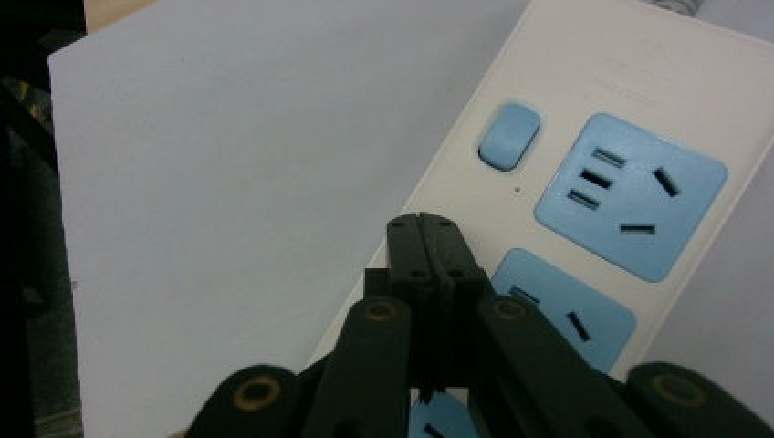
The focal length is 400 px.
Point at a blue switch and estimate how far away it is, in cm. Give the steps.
Position in the image: (512, 132)
Edge pixels: (490, 165), (526, 108)
Apparent size = √((526 − 490)² + (165 − 108)²) = 67 px
Actual size ≈ 1.8 cm
Depth = focal length × actual size / apparent size = 400 × 1.8 / 67 = 10.7 cm
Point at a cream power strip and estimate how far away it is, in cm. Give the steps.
Position in the image: (603, 150)
Edge pixels: (482, 83), (720, 229)
Apparent size = √((720 − 482)² + (229 − 83)²) = 279 px
Actual size ≈ 6.9 cm
Depth = focal length × actual size / apparent size = 400 × 6.9 / 279 = 9.9 cm
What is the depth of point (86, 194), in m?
0.184
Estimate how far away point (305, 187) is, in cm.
15.6
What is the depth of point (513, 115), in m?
0.108
